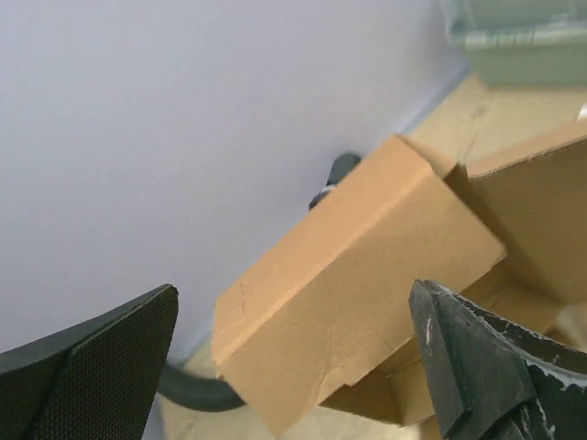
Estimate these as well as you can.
Query: quick q: pixel (352, 263) farther from cam than pixel (204, 134)?
A. Yes
B. No
Result: B. No
Query: camera to pixel (225, 134) distance pls
A. 0.28 metres
B. 2.16 metres
C. 0.55 metres
D. 1.09 metres
Result: C. 0.55 metres
Query: What is the true 3D distance from pixel (558, 291) to pixel (151, 23)?
A. 0.25 metres
B. 2.13 metres
C. 0.51 metres
D. 1.04 metres
Result: C. 0.51 metres
